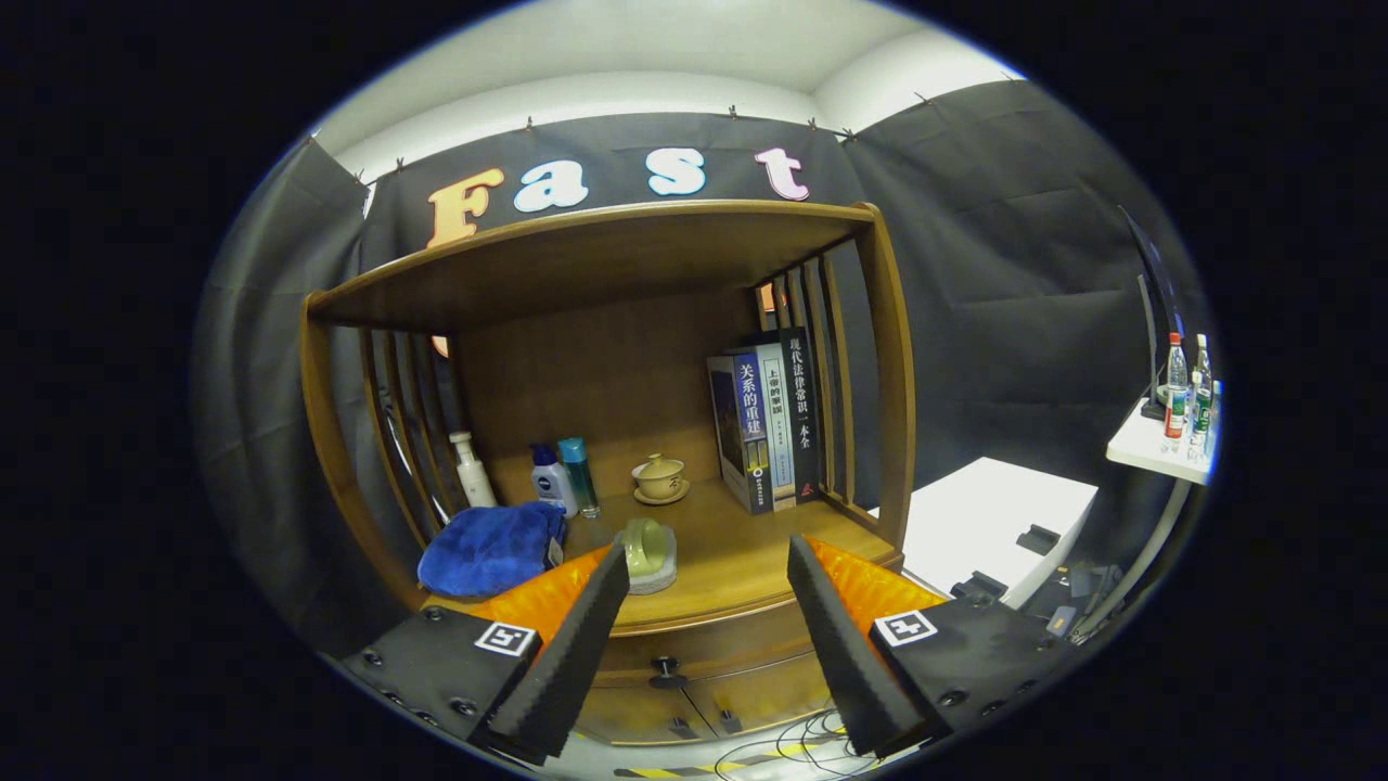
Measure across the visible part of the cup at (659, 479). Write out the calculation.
Physical span ≈ 8.3 cm
Endpoints: (633, 479), (686, 479)
Span in the image = 686 − 633 = 53 px
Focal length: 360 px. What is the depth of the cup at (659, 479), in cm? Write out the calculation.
Distance from the camera = focal length × physical span / span in the image = 360 × 8.3 / 53 = 56.4 cm
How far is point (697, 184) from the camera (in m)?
1.040
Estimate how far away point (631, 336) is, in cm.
58.6
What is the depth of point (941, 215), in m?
0.877
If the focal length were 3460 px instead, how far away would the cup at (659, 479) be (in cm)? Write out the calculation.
Distance from the camera = focal length × physical span / span in the image = 3460 × 8.3 / 53 = 541.8 cm
